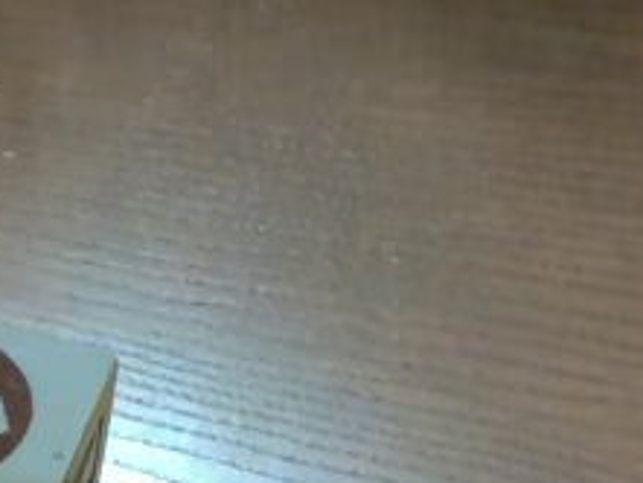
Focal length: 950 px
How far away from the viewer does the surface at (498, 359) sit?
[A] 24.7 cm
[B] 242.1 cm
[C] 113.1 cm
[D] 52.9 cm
A
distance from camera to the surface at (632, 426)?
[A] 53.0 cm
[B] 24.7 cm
B
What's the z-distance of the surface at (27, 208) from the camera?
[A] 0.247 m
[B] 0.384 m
A
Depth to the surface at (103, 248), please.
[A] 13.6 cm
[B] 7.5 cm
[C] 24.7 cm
C
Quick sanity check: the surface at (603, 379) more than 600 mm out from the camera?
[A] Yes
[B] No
B
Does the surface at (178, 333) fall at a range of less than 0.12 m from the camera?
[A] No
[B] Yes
A
